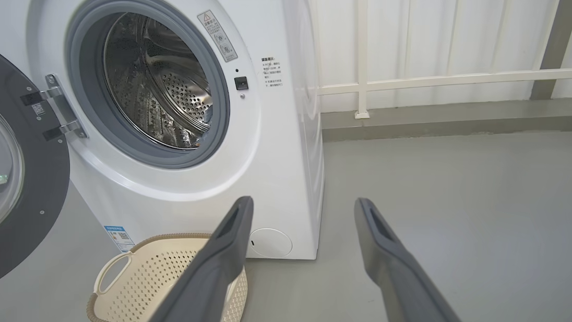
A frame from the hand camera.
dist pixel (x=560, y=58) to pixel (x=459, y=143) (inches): 22.1
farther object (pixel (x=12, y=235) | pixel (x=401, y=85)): pixel (x=401, y=85)
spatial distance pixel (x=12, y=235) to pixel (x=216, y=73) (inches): 18.6
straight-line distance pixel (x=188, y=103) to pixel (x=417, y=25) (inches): 38.5
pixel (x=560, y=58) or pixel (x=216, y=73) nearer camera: pixel (x=216, y=73)
